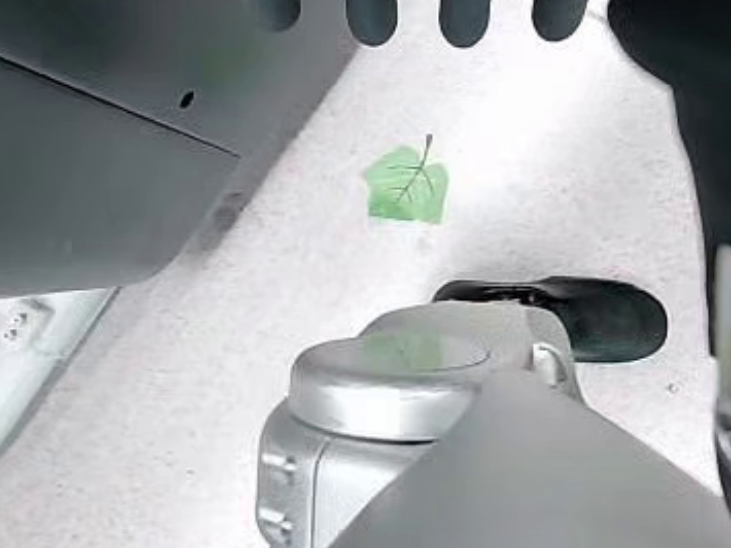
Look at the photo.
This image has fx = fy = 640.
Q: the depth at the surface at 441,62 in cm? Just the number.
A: 57.3
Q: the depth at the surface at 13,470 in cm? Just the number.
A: 66.1
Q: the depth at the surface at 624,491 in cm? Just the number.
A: 12.7
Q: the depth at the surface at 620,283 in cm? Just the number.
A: 52.7
